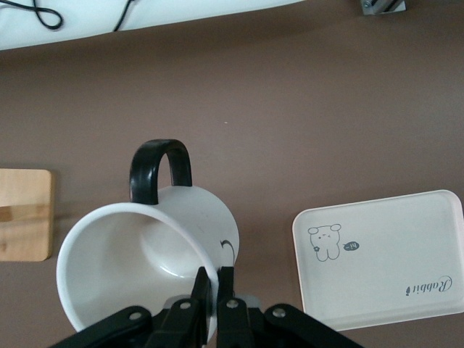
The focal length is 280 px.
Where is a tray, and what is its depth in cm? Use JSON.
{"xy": [379, 261], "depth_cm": 49.8}
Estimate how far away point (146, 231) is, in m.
0.216
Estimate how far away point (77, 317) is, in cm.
15.9
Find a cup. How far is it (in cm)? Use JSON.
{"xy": [133, 253], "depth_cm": 20.5}
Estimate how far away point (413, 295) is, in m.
0.497
